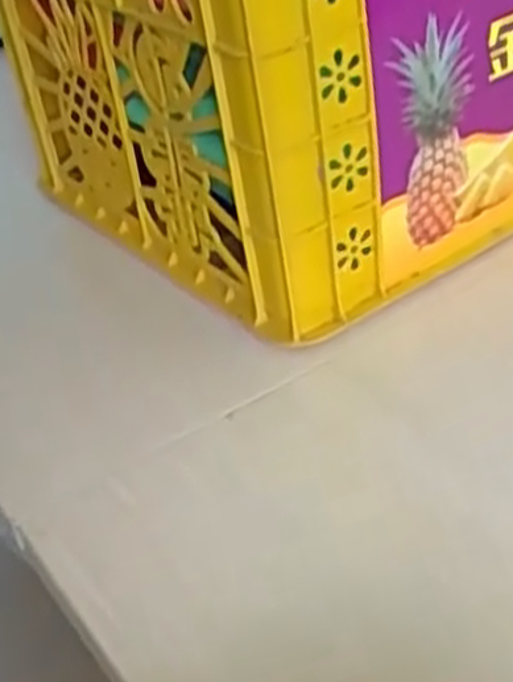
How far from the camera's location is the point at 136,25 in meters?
0.66

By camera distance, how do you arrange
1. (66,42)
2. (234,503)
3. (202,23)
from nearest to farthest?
(202,23), (234,503), (66,42)

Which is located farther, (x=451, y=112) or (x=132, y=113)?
(x=132, y=113)

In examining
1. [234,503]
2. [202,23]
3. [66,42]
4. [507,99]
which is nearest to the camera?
[202,23]

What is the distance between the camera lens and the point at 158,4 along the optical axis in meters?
0.64

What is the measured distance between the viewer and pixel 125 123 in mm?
751

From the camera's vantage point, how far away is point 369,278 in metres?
0.69

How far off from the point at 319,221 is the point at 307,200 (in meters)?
0.02

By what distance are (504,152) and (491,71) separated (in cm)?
6.5

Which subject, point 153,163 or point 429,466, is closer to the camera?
point 429,466

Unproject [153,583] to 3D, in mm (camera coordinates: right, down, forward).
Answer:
(-63, 149, 646)

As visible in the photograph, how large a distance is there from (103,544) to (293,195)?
0.799 ft

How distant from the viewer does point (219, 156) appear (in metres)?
0.65

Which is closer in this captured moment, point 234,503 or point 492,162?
point 234,503

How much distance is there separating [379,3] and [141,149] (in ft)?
0.71

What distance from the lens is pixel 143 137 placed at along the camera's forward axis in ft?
2.40

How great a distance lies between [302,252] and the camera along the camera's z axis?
0.64 metres

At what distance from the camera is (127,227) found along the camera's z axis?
817mm

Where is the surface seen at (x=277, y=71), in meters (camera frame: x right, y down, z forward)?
(0.012, -0.150, 0.569)

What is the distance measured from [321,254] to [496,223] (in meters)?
0.17

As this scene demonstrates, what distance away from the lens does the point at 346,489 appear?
0.62 m

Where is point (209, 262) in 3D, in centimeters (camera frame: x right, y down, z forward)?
(-3.4, -5.6, 74.0)

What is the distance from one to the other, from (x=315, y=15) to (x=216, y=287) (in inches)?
9.12
